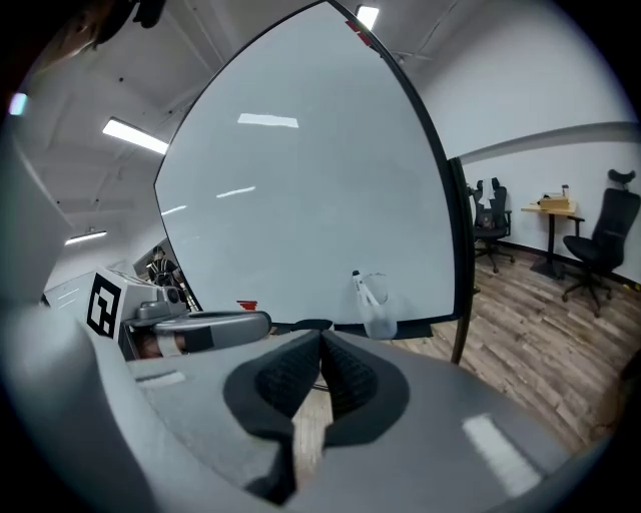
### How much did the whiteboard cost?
I can't tell the whiteboard's price from a photo.

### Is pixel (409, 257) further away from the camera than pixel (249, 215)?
No

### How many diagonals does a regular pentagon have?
Five diagonals

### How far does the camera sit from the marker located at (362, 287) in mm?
314 mm

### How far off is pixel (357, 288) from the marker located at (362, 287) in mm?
11 mm

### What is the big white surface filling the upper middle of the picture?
A whiteboard

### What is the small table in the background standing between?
The small table is standing between two black office chairs.

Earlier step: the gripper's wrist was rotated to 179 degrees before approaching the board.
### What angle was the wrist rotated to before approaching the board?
179 degrees

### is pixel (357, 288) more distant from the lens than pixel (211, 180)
No

